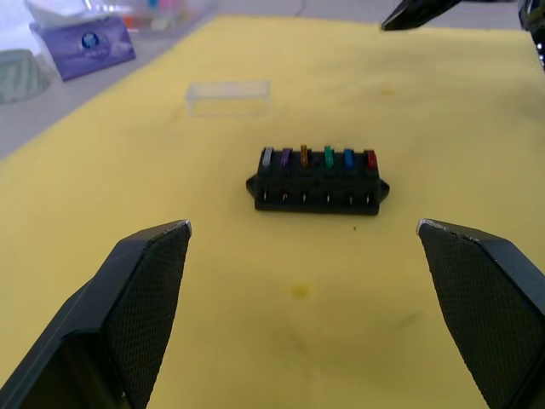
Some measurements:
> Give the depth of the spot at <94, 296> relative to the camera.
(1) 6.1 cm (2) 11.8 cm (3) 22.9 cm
(1)
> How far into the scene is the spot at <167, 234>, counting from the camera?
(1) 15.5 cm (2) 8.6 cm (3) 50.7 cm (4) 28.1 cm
(2)
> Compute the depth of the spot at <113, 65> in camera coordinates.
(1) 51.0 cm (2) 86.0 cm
(1)
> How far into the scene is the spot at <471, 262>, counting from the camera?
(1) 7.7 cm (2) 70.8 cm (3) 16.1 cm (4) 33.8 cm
(1)
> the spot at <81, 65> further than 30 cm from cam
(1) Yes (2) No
(1)
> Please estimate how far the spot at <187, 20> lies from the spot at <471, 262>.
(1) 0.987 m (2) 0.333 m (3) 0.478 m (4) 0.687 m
(4)
